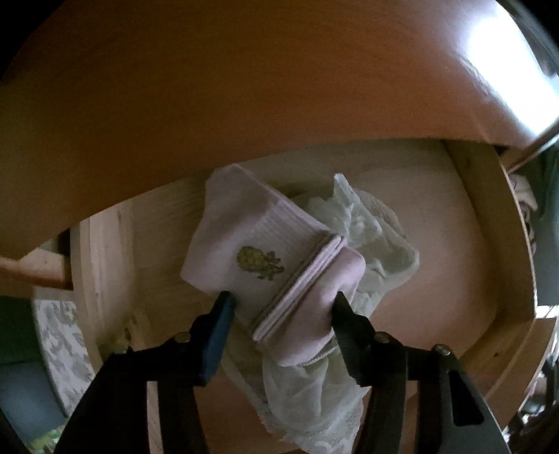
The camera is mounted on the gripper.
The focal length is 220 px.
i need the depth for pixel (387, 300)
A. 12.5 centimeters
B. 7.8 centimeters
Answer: A. 12.5 centimeters
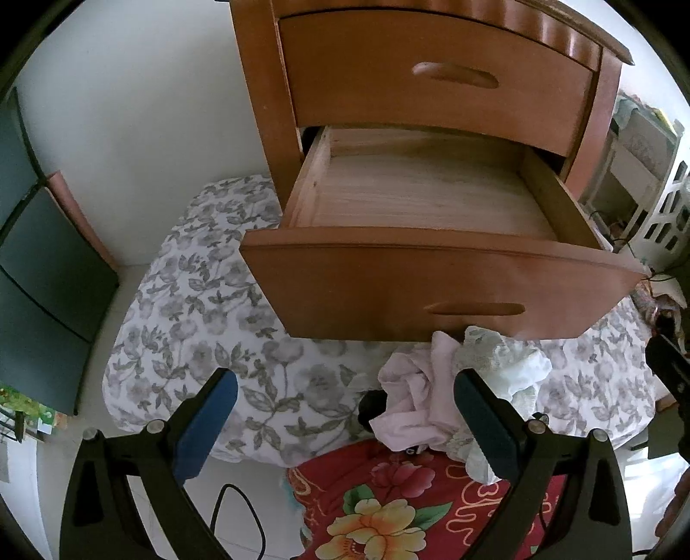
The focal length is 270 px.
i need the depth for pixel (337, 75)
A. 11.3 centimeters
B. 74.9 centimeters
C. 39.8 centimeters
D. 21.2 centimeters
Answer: D. 21.2 centimeters
